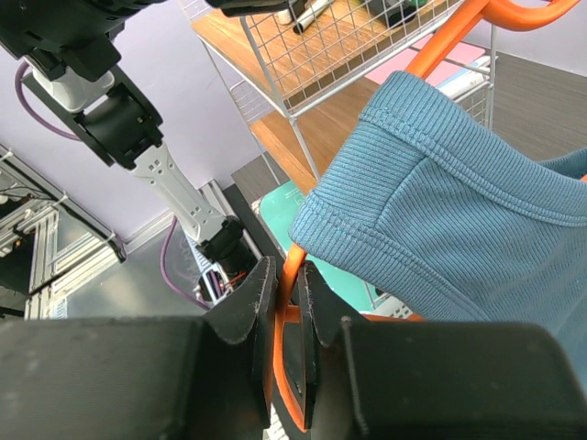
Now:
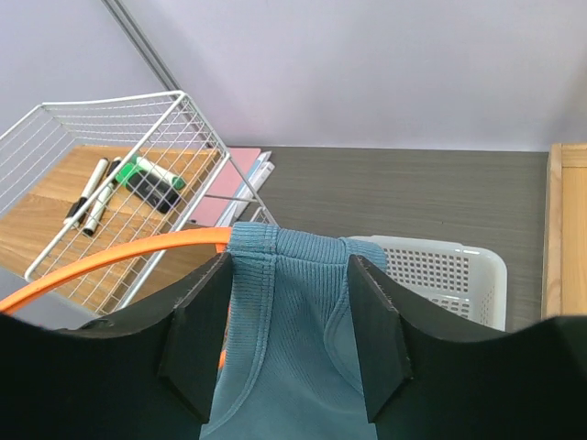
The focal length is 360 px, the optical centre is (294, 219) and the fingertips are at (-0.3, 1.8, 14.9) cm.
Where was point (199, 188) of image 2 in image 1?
[442, 13]
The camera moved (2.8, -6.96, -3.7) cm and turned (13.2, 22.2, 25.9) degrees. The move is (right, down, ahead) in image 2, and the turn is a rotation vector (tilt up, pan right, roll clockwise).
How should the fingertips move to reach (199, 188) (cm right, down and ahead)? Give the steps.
Same point in image 1: (442, 13)
Lens distortion: small
Without the rotation = (442, 13) rotated by (-13.2, -22.2, -25.9) degrees = (220, 107)
Disparity in y = 107 − 188 = -81 px
Pixels from centre = 107 − 219 = -112 px
Depth = (focal length × move down − pixels from centre × move ahead) ÷ disparity = (360 × (-6.96) − (-112) × (-3.7)) ÷ (-81) = (-2505.6 − 414.4) ÷ (-81) = -2920 ÷ (-81) = 36.0 cm
Right of the camera = (x − centre x) × depth ÷ focal length = (199 − 294) × 36.0 ÷ 360 = -9.5 cm
Down from the camera = (y − centre y) × depth ÷ focal length = (188 − 219) × 36.0 ÷ 360 = -3.1 cm
From the fingertips = (right, down, depth) − fingertips = (-9.5, -3.1, 36.0) − (-0.3, 1.8, 14.9) = (-9.2, -4.9, 21.1) cm
Between the fingers? no
